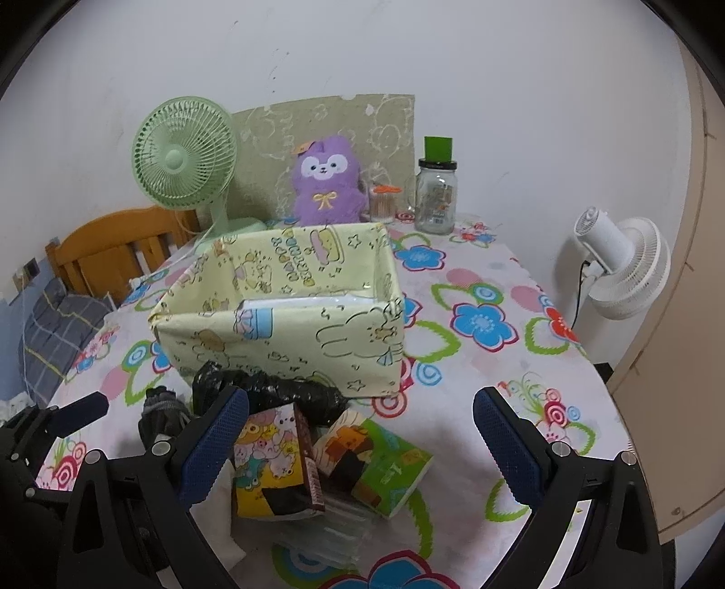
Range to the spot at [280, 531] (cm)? 13.8 centimeters
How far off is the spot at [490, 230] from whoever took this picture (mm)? 528 millimeters
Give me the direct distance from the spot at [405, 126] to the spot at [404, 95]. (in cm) 7.2 centimeters
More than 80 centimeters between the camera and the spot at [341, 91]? No
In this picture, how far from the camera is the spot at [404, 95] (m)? 0.457 meters
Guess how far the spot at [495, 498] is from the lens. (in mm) 147 millimeters
